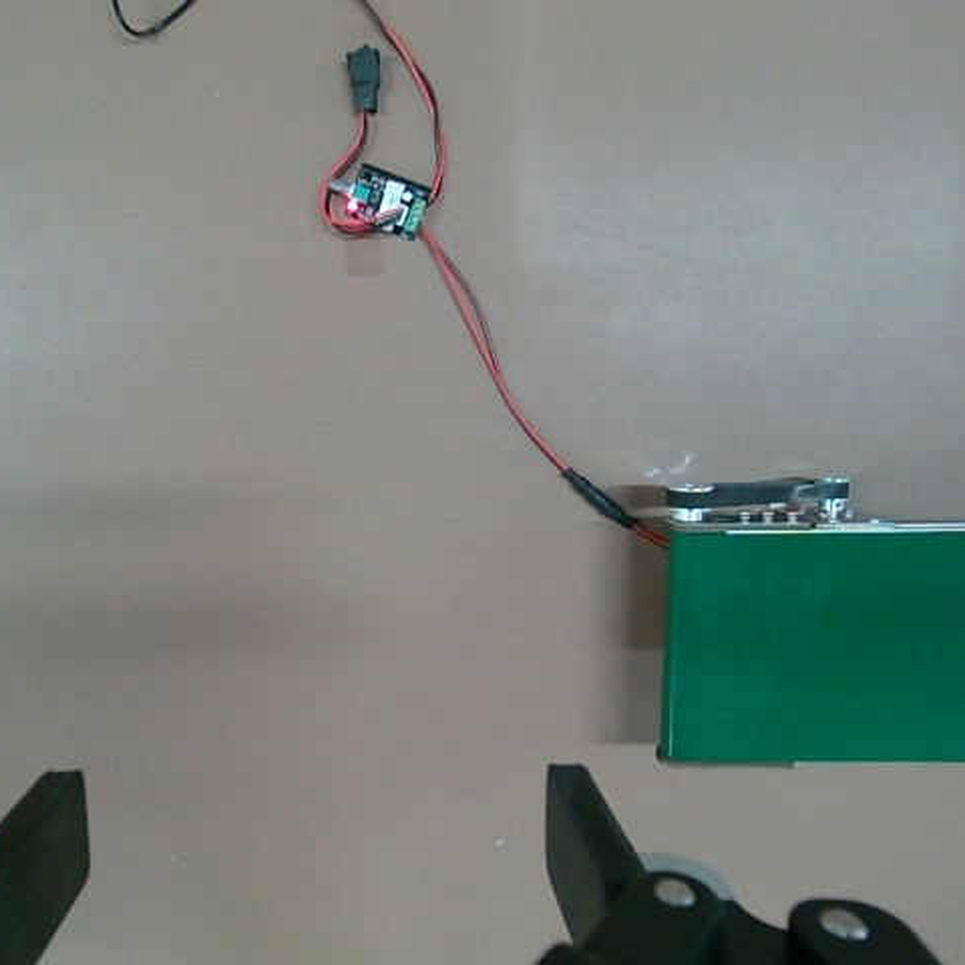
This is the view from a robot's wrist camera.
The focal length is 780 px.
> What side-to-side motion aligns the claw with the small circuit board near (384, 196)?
From here, 1.9 centimetres to the right.
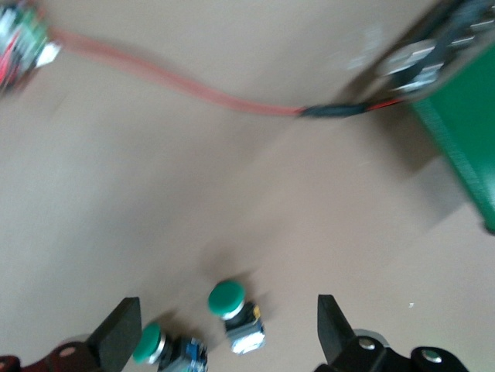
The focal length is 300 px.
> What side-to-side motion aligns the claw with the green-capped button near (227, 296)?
From here, 1.2 centimetres to the left.
